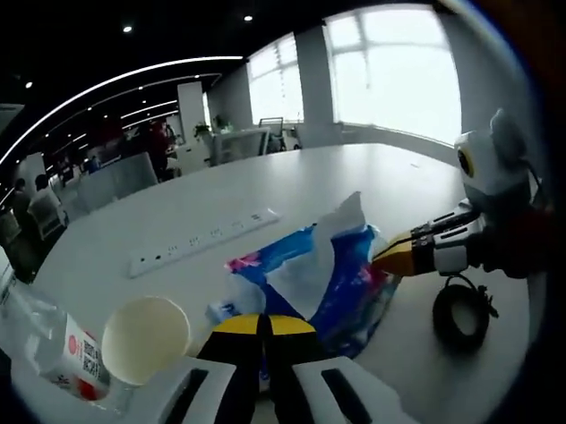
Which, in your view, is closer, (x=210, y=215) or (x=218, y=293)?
(x=218, y=293)

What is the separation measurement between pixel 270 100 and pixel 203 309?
13.264ft

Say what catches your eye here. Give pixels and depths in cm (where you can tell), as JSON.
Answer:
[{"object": "white table", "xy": [354, 175], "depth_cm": 50.8}, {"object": "plastic water bottle", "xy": [50, 342]}, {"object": "black ring", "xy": [458, 309]}, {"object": "white power strip", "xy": [206, 241], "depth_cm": 30.8}, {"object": "paper cup", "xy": [147, 337]}]

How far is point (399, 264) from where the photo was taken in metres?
0.135

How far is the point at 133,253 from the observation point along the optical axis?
29.4 centimetres

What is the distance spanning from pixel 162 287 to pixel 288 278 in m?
0.214

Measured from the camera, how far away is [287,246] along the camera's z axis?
5.35 inches

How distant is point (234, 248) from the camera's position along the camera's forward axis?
28.7 centimetres

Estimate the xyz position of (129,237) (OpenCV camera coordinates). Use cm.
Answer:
(-37.6, 5.7, 35.0)

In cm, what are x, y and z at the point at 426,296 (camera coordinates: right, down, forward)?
(17.6, 9.8, 16.3)

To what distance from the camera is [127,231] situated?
0.380m

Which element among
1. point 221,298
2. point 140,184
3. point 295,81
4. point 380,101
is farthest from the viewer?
point 295,81

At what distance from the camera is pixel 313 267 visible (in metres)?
0.128

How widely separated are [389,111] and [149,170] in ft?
7.991

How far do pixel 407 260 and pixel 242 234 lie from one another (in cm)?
25.5

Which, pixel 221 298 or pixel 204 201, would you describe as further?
pixel 204 201

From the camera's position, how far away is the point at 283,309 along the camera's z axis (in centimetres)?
11.1

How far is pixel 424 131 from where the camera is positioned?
4.889ft
